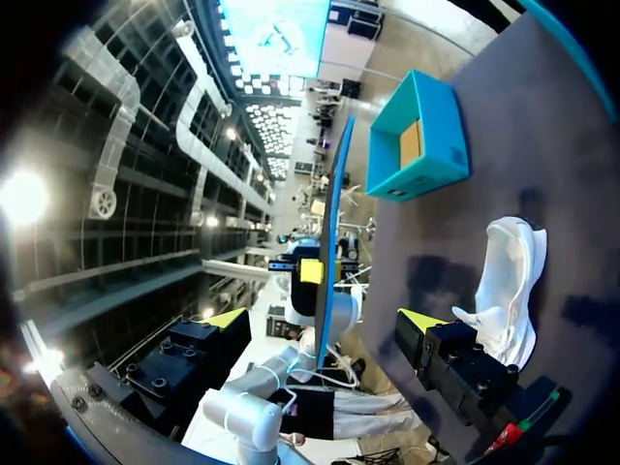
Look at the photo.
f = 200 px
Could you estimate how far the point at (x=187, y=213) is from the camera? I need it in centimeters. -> 538.9 cm
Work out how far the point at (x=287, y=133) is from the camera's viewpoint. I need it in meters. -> 6.702 m
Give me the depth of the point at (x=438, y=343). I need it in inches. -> 2.4 in
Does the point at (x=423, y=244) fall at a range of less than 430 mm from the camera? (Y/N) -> N
